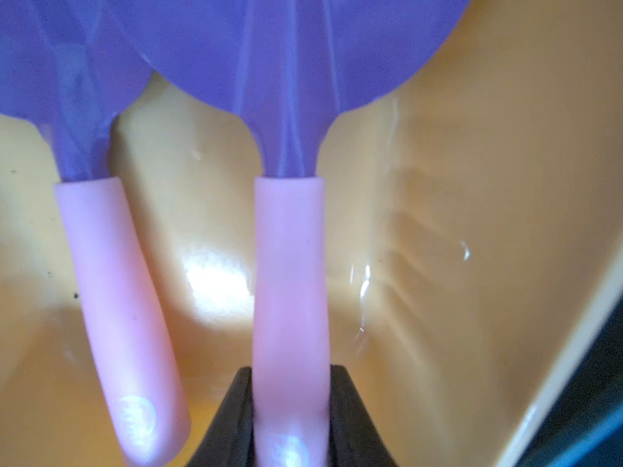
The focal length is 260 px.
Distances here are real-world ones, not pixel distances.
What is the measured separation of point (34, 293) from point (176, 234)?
0.058m

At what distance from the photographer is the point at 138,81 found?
0.220 feet

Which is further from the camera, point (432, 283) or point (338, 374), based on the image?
point (432, 283)

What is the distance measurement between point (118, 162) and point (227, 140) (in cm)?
3.7

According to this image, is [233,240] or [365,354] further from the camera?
[365,354]

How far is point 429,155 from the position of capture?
8.6cm

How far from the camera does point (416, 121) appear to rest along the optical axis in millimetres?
87

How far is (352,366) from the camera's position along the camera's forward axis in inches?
5.12

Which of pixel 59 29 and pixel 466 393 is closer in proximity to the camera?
pixel 59 29

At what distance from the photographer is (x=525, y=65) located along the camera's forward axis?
0.058 metres

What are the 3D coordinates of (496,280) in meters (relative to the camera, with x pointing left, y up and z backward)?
(-0.046, -0.011, -0.070)

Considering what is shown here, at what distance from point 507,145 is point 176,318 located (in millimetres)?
124

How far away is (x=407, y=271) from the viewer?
0.102 meters

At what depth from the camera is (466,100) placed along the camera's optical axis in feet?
0.234

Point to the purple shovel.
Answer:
[289,263]

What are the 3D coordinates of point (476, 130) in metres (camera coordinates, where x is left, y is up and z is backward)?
(-0.042, 0.025, -0.070)

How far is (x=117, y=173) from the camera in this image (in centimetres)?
8.3

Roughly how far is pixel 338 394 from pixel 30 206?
11.3 cm
